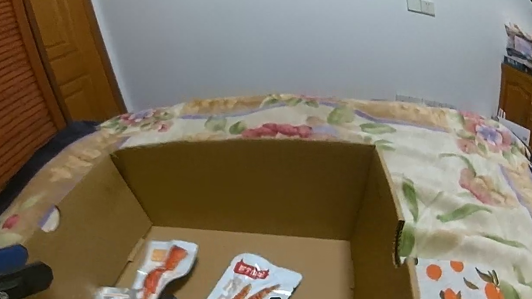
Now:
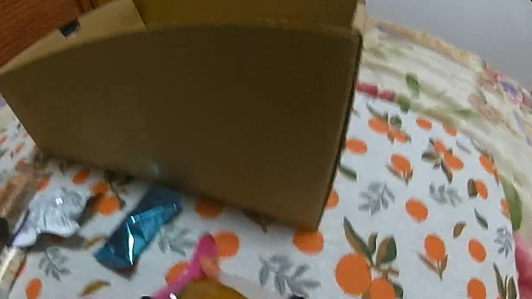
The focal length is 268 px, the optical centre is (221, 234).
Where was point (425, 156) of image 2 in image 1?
out of view
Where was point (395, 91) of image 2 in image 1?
hidden
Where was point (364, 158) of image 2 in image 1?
out of view
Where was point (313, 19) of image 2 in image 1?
[322, 184]
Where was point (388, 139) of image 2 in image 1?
out of view
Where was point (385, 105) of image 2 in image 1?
hidden
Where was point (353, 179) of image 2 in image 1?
out of view
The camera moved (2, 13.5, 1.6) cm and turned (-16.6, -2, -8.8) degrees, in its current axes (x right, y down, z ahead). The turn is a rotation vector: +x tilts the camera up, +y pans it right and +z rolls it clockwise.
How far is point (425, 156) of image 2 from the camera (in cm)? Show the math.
Match in image 1: out of view, so can't triangulate
Estimated depth ≈ 19.0 cm
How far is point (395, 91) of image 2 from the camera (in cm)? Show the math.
Match in image 1: hidden, so can't triangulate
Estimated depth ≈ 28.5 cm
